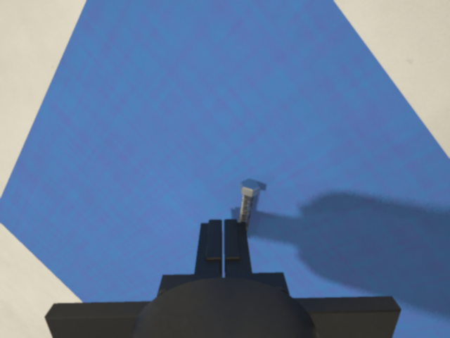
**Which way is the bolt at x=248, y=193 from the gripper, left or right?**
right

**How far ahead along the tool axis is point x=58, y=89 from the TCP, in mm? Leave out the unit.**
49

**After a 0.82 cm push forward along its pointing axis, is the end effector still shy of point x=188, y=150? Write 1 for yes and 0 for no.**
1

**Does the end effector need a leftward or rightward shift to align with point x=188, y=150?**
left

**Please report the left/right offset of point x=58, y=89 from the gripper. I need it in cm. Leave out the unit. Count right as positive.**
-9.9

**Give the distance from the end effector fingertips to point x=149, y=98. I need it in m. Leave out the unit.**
0.078

